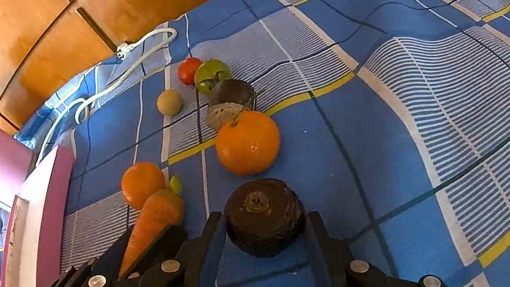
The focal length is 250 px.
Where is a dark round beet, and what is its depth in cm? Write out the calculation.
Position in the image: (263, 213)
Edge pixels: (234, 243), (291, 190)
Size in pixels = √((291 - 234)² + (243 - 190)²) = 78 px
Physical size ≈ 3.9 cm
Distance = focal length · physical size / size in pixels = 250 · 3.9 / 78 = 12.5 cm
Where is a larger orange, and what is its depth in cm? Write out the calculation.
Position in the image: (247, 143)
Edge pixels: (221, 162), (276, 125)
Size in pixels = √((276 - 221)² + (162 - 125)²) = 66 px
Physical size ≈ 4.0 cm
Distance = focal length · physical size / size in pixels = 250 · 4.0 / 66 = 15.2 cm
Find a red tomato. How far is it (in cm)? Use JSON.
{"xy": [188, 67], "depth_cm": 23.7}
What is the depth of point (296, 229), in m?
0.12
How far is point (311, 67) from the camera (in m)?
0.20
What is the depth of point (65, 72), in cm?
38.9
